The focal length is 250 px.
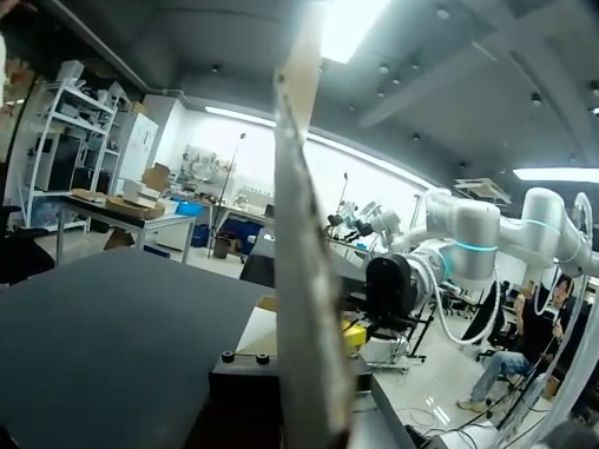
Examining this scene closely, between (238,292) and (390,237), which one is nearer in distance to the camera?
(238,292)

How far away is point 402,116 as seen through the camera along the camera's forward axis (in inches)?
149.68

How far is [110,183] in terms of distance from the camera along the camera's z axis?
2850 mm

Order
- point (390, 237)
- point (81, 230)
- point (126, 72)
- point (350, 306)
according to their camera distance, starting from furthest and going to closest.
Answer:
1. point (126, 72)
2. point (81, 230)
3. point (390, 237)
4. point (350, 306)

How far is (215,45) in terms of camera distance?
2973 mm

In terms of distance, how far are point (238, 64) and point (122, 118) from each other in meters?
2.105

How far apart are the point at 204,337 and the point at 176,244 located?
350.8 cm

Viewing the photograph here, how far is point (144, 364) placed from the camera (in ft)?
0.799

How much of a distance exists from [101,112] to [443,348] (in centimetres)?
531.0

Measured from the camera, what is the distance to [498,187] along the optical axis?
342.3 cm

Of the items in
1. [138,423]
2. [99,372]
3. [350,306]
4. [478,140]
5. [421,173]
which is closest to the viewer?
[138,423]

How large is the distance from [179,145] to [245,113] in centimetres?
149.2

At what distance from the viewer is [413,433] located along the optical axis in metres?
0.851

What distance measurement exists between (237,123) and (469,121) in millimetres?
4223

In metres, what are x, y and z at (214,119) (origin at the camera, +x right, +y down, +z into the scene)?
(-1.697, -2.158, 4.517)

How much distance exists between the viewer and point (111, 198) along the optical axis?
3.961 ft

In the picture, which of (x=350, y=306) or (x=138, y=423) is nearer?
(x=138, y=423)

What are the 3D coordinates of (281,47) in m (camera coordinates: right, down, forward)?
(-0.228, -2.544, 2.893)

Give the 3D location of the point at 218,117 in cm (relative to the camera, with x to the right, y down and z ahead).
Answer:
(-160.4, -220.9, 453.4)

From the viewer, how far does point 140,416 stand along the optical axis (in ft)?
0.527

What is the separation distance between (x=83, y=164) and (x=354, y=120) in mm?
4625

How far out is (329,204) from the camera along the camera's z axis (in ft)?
16.207
